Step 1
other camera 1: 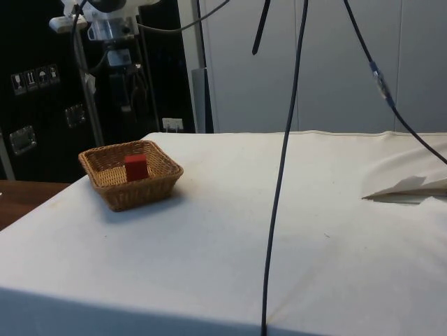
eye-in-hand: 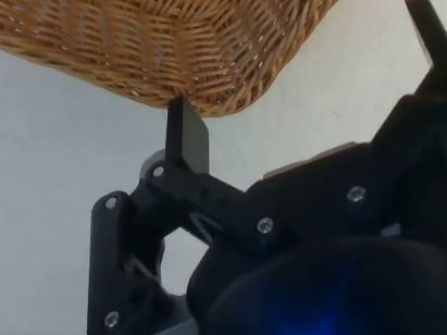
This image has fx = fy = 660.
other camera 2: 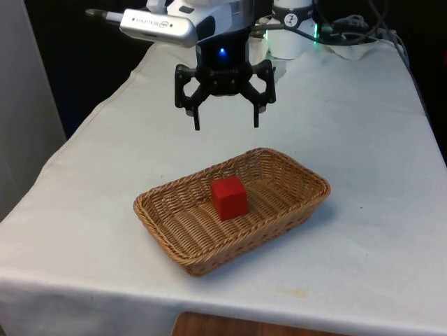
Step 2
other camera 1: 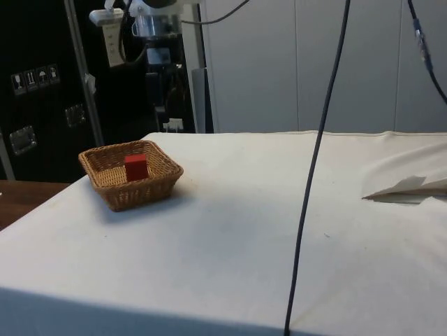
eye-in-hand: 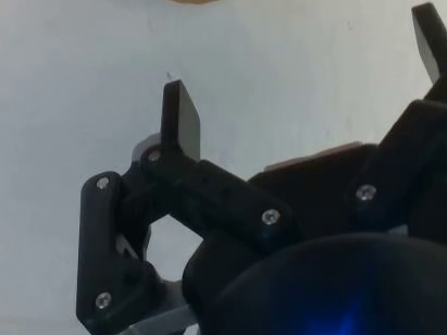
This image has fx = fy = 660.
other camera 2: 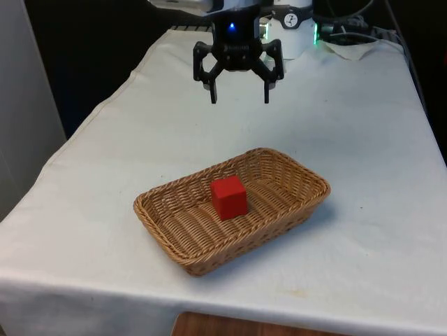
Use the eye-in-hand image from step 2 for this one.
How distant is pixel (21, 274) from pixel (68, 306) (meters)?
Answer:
0.061 m
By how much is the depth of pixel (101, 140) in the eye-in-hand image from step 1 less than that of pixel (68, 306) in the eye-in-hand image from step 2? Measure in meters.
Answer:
0.149 m
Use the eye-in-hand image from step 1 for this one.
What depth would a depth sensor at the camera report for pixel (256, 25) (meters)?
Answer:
0.391 m
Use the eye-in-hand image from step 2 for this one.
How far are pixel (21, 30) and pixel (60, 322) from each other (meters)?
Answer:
0.342 m
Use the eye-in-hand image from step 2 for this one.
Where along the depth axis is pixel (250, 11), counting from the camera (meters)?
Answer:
0.419 m
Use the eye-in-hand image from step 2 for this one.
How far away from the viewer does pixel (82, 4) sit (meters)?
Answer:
0.417 m
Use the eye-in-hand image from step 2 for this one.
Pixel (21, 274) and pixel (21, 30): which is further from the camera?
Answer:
pixel (21, 274)
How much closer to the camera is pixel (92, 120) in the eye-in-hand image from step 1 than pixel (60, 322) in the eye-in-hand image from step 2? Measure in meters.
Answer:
0.184 m
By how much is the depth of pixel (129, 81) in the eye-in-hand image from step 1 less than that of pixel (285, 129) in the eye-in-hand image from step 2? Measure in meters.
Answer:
0.107 m
